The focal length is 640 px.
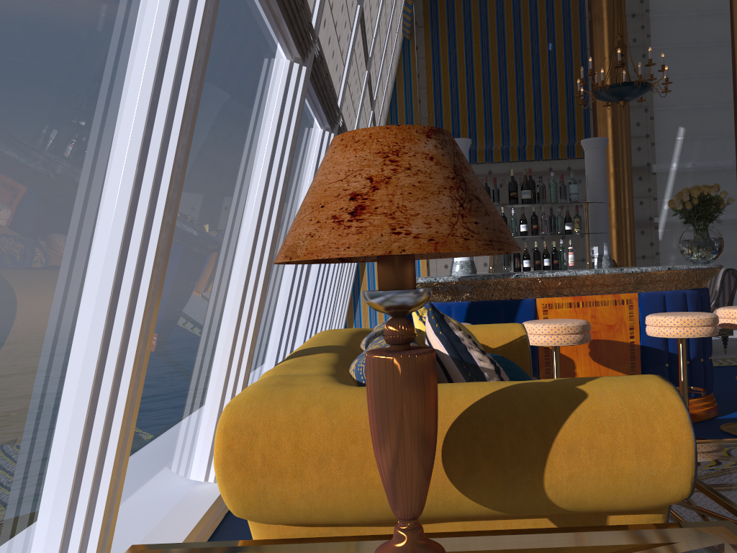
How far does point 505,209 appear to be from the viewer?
5.43 m

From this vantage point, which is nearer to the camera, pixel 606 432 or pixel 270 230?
pixel 606 432

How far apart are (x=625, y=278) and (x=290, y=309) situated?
7.63ft

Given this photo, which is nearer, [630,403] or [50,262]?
[630,403]

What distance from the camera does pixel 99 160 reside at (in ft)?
63.1

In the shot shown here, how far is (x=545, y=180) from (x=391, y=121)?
5639mm

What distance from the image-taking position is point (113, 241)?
167 cm

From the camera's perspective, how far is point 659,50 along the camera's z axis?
412 inches

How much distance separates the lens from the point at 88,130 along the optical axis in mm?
19277

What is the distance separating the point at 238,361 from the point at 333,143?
89.7 inches

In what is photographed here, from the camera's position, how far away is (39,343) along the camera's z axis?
1804 cm

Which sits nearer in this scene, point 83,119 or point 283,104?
point 283,104

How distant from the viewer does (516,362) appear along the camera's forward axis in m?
2.79

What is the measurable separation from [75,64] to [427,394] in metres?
22.0

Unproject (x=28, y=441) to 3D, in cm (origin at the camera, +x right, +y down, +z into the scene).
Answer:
(-1006, 448, 1815)

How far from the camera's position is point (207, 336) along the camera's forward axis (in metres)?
19.9

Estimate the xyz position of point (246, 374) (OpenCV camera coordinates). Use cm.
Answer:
(-69, 46, 323)

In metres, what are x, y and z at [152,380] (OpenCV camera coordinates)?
(-6.97, 2.96, 19.42)

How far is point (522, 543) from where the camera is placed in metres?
3.44

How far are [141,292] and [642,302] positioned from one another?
3.42 metres

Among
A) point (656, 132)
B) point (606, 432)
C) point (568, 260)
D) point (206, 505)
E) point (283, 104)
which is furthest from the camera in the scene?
point (656, 132)

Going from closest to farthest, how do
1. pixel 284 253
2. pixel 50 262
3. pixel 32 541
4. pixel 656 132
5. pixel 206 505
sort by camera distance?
pixel 284 253 < pixel 32 541 < pixel 206 505 < pixel 656 132 < pixel 50 262

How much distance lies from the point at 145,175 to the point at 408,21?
29.6ft
